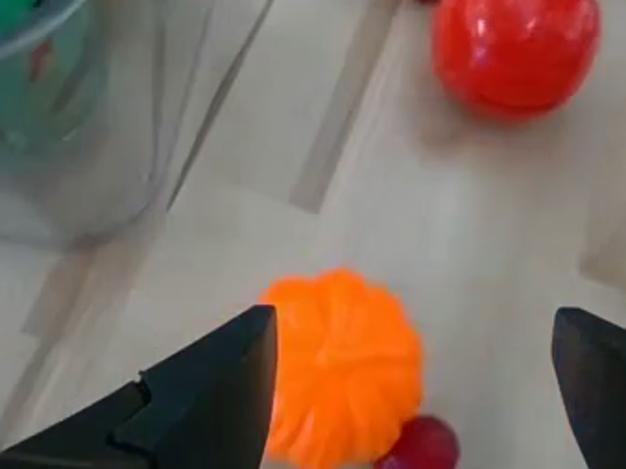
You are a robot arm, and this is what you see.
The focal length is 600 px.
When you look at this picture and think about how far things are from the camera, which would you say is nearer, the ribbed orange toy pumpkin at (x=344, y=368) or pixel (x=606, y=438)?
Pixel (x=606, y=438).
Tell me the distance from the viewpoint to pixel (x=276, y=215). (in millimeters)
193 millimeters.
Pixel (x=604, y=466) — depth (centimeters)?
8.5 centimeters.
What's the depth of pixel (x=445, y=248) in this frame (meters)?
0.193 meters.
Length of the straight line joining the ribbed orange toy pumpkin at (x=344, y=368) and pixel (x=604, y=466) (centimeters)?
6.8 centimeters.
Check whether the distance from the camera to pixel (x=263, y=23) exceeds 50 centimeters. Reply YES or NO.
NO.
